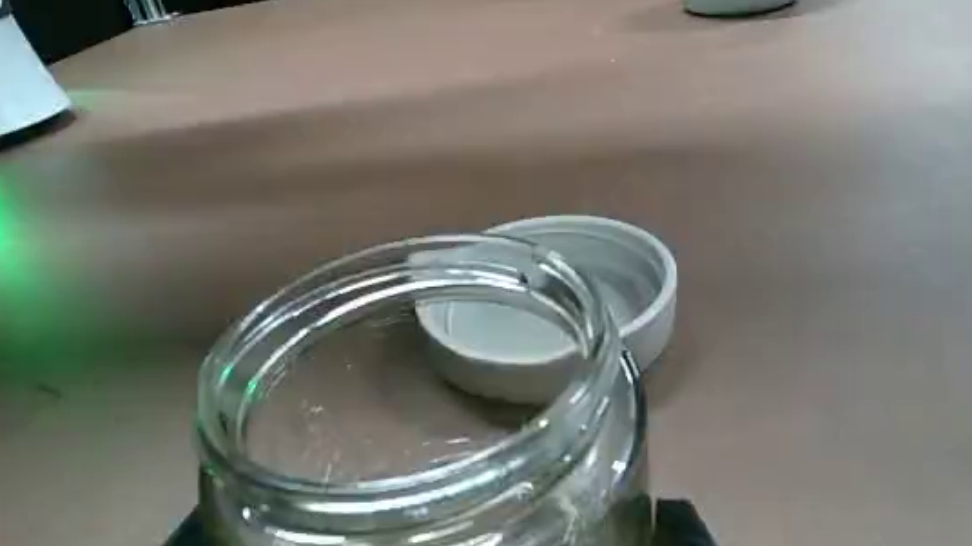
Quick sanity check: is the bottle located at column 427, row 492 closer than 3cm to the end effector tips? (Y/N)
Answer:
N
